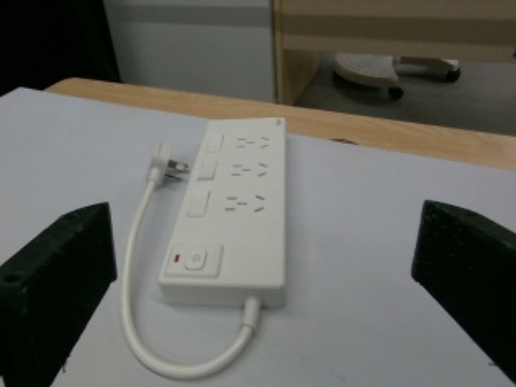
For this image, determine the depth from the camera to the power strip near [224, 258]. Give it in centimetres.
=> About 24.3 cm
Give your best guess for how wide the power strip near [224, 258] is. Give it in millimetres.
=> About 83 mm
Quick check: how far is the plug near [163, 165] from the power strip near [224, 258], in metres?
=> About 0.129 m
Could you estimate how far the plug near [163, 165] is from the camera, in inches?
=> About 13.1 in
